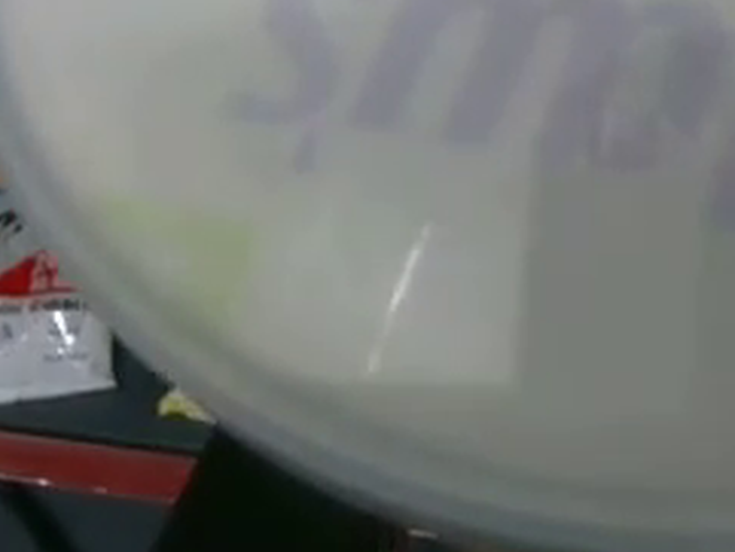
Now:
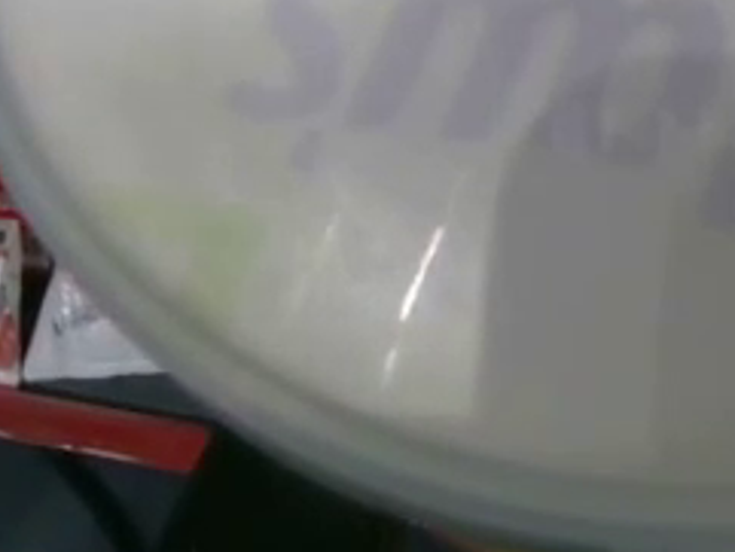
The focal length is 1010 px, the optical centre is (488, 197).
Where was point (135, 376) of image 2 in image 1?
[37, 401]
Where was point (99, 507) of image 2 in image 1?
[36, 527]
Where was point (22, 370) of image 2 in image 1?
out of view
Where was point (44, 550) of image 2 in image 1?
out of view
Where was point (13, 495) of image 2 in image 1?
out of view
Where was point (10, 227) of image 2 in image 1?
out of view
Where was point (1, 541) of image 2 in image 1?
out of view
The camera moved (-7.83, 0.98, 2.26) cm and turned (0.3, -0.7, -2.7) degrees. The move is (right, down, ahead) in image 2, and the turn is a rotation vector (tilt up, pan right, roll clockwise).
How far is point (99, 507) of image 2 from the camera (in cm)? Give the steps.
Same point in image 1: (36, 527)
Lens distortion: small
Corrected for the turn = (36, 527) rotated by (-0.3, 0.7, 2.7) degrees = (35, 510)
Disparity in x = 35 - 99 = -64 px
Pixels from centre = 35 - 488 = -453 px
Depth = (focal length * move right - pixels from centre * move ahead) / disparity = (1010 * (-7.83) - (-453) * 2.26) / (-64) = (-7908.3 - (-1023.78)) / (-64) = -6884.52 / (-64) = 107.6 cm
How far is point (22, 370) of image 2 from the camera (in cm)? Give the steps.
Same point in image 1: out of view, so can't triangulate
Depth ~ 72.6 cm
